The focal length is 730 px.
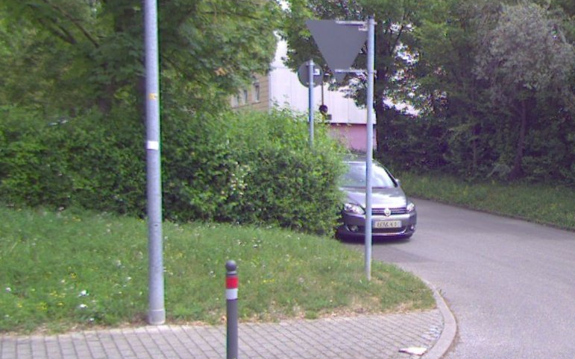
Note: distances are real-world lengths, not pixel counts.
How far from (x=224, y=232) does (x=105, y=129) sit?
8.13ft

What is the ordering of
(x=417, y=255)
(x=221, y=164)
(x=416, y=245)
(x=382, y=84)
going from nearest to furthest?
(x=221, y=164)
(x=417, y=255)
(x=416, y=245)
(x=382, y=84)

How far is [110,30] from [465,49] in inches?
614

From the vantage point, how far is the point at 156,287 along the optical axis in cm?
764

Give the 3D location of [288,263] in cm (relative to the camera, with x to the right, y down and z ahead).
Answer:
(4, 98, 905)

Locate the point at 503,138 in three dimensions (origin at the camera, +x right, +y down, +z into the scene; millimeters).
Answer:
(6782, -1255, 22476)

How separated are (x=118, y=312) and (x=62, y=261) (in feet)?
3.88

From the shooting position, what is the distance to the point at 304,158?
11959 millimetres

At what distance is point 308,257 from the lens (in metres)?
9.41

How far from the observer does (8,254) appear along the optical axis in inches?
324

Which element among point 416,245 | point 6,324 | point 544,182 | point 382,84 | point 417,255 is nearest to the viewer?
point 6,324

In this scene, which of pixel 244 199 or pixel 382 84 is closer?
pixel 244 199

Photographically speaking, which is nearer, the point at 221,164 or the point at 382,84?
the point at 221,164

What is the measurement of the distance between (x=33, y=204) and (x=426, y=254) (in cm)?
614

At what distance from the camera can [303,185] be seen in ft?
39.4

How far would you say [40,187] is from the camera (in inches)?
430

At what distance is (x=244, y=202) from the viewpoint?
11.8 metres

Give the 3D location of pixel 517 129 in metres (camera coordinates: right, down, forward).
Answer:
(7.03, -1.49, 21.78)

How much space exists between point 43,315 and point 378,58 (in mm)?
21466

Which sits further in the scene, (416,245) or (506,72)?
(506,72)

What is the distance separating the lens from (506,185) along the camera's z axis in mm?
21152

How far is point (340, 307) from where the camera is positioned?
7.98m

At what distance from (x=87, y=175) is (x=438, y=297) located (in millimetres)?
5253
